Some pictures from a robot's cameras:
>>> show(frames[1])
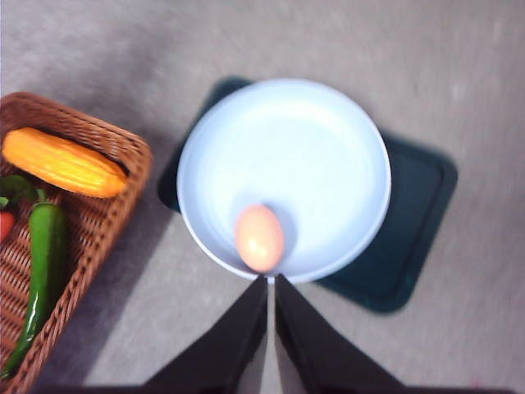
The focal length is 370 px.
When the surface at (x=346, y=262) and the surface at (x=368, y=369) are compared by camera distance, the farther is the surface at (x=346, y=262).
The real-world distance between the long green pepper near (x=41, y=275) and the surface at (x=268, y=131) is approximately 25.3 cm.
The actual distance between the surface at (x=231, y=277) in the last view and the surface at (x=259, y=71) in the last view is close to 23.2 cm.
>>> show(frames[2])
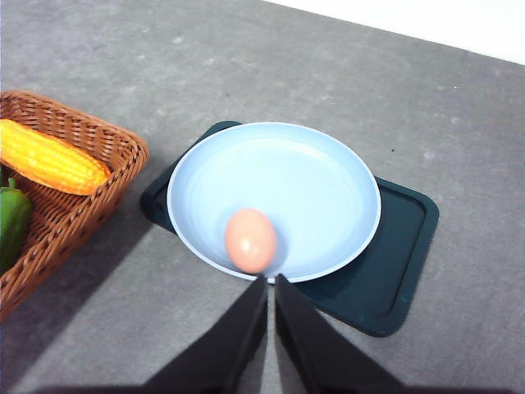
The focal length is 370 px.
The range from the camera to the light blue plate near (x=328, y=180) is 38.8 cm.
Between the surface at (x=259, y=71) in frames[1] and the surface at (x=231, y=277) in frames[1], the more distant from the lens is the surface at (x=259, y=71) in frames[1].
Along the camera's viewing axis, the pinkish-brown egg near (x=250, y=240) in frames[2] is 29.7 cm out.
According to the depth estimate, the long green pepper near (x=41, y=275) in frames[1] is 33.7 cm from the camera.
